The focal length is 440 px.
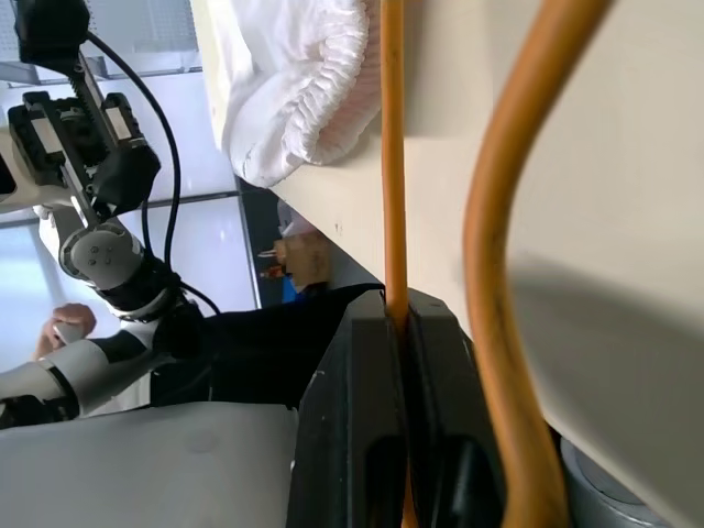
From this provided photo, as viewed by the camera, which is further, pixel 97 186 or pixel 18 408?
pixel 18 408

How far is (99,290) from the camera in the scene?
372 millimetres

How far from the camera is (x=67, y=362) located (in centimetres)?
39.0

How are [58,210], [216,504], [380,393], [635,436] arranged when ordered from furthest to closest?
1. [58,210]
2. [216,504]
3. [635,436]
4. [380,393]

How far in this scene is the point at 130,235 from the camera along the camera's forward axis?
1.216ft

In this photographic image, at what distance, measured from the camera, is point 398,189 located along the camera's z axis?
0.264 feet

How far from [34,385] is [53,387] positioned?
1.4 cm

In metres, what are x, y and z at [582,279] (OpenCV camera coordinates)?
(0.048, 0.003, 0.088)

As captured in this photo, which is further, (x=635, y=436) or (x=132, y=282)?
(x=132, y=282)

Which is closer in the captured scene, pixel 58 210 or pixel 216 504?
pixel 216 504

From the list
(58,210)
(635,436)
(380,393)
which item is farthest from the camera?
(58,210)

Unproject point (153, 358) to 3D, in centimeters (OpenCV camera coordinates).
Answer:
(-19.4, 9.3, 43.0)

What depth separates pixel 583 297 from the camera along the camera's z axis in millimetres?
89

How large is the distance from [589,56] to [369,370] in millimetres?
67

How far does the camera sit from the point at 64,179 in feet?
0.874

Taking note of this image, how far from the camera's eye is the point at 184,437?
265 mm

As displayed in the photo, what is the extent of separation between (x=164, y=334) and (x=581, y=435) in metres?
0.406

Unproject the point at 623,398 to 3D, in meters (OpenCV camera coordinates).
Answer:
(0.055, 0.027, 0.086)

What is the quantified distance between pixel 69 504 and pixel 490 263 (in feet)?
0.894

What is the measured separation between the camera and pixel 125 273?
37.5cm

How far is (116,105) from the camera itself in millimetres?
260

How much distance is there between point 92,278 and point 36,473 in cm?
15.6

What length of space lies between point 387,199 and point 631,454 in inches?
2.82
